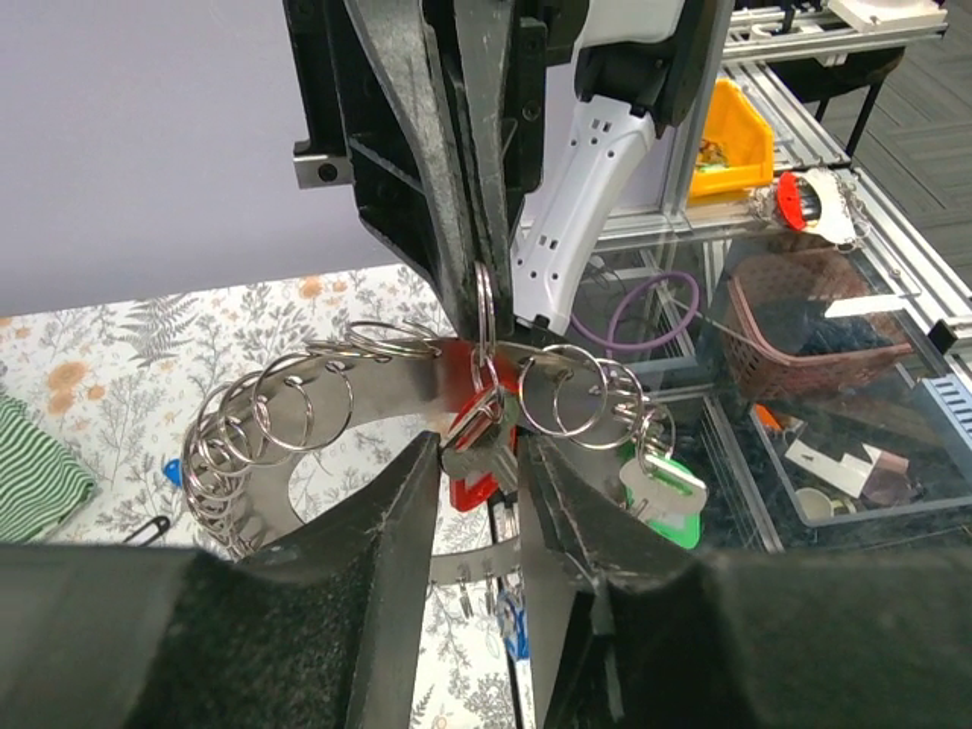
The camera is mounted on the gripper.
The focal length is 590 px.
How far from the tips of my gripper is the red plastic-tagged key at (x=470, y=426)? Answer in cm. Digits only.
0.9
